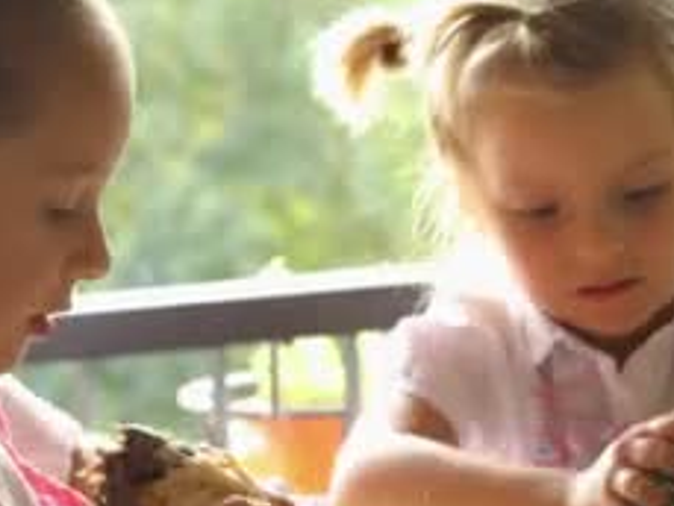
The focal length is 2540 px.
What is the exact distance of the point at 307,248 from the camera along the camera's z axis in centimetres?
532

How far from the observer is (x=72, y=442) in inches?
56.0

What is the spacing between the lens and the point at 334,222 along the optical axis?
17.4 ft

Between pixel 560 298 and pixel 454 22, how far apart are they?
0.59ft

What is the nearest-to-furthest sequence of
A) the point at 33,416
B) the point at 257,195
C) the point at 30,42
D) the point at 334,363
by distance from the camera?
the point at 30,42, the point at 33,416, the point at 334,363, the point at 257,195

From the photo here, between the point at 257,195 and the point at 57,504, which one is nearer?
the point at 57,504

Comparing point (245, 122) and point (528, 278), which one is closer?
point (528, 278)

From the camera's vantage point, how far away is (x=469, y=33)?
154 cm

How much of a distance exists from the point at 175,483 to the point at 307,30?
425 cm

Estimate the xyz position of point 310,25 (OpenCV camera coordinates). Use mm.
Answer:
(-55, -480, 5368)

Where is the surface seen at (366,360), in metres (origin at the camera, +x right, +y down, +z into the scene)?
(0.03, 0.11, 2.57)

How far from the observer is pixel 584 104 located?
1478mm

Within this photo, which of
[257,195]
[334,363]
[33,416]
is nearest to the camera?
[33,416]

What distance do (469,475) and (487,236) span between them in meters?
0.26

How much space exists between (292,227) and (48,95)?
4.16 metres

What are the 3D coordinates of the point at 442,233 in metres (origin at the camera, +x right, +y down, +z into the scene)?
(0.07, -0.01, 1.67)

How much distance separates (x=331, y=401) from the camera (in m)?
2.54

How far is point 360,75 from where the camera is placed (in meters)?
1.66

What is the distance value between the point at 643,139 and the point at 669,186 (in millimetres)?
38

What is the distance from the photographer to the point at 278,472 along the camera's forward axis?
250cm

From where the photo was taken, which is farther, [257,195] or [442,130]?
[257,195]

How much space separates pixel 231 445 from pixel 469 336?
3.11 ft

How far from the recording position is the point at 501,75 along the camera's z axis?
150 cm
